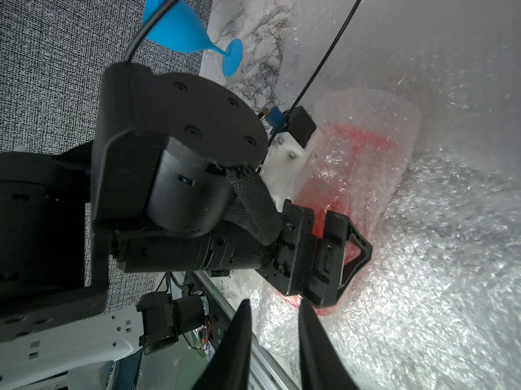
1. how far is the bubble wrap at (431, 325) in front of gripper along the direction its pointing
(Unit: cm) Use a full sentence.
Along where the gripper points, the separation between its tips and the bubble wrap at (431, 325) is 7.1 cm.
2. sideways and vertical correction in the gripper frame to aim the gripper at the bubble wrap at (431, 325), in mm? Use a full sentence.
To line the gripper up with the bubble wrap at (431, 325) in its own frame, it should move 149 mm to the right and 114 mm down.
